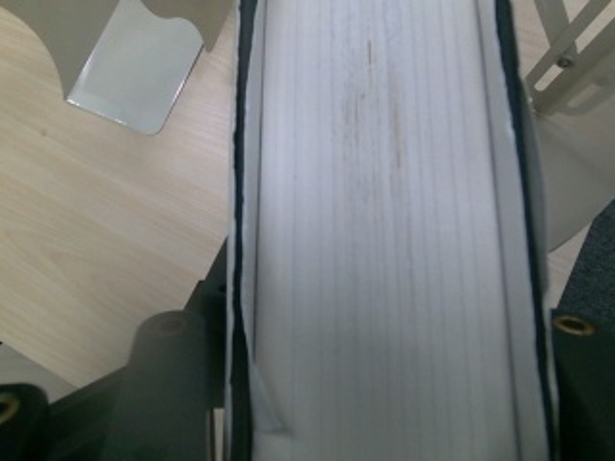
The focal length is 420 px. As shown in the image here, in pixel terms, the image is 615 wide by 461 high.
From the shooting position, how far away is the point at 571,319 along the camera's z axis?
0.244 ft

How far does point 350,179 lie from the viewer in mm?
69

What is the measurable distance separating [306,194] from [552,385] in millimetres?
47

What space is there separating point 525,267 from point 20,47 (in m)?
0.419

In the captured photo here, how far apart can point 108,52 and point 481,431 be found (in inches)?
14.57

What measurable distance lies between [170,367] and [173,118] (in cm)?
28.8

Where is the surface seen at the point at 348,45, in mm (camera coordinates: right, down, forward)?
(7, -32, 73)

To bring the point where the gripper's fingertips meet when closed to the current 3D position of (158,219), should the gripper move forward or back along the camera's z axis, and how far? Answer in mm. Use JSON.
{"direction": "forward", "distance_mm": 195}

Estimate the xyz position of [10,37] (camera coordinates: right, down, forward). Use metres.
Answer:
(-0.247, -0.161, 0.345)

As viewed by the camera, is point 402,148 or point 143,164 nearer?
point 402,148

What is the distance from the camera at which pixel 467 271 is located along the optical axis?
0.216ft

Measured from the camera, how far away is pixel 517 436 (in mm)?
62

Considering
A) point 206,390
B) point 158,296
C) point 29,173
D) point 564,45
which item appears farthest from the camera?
point 29,173

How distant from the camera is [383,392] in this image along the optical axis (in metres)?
0.064

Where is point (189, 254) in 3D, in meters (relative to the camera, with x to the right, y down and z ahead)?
(-0.085, 0.017, 0.301)

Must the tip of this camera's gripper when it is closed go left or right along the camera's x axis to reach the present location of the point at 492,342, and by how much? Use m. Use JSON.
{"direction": "right", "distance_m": 0.020}

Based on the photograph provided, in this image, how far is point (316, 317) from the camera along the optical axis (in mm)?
66

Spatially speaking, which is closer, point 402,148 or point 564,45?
point 402,148

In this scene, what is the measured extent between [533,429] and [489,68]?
5.8cm

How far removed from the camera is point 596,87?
244mm

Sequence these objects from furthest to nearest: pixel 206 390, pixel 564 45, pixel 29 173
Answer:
1. pixel 29 173
2. pixel 564 45
3. pixel 206 390

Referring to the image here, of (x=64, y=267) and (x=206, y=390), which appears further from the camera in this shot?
(x=64, y=267)

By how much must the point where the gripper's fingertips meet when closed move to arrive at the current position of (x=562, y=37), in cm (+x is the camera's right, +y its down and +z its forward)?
(13.1, -11.3, 11.6)

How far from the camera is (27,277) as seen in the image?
1.016 ft

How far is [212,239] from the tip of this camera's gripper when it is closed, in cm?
20.4

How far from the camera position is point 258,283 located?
6.9cm
